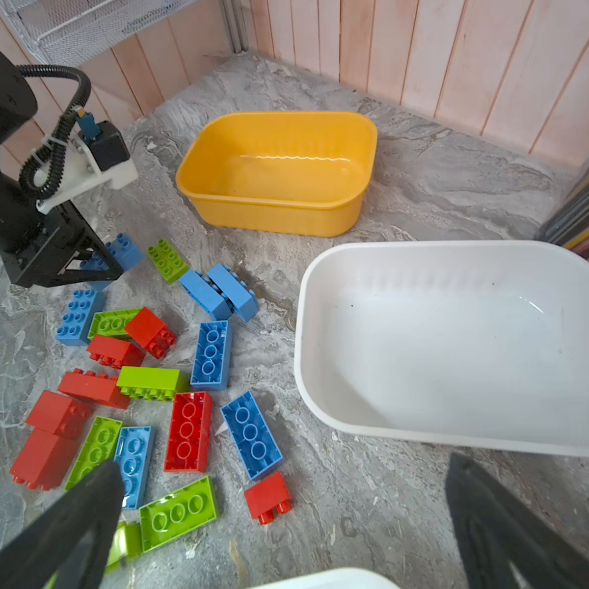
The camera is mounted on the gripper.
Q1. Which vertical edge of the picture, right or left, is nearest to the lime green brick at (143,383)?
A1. Left.

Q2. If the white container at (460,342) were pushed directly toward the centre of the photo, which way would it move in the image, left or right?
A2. Left.

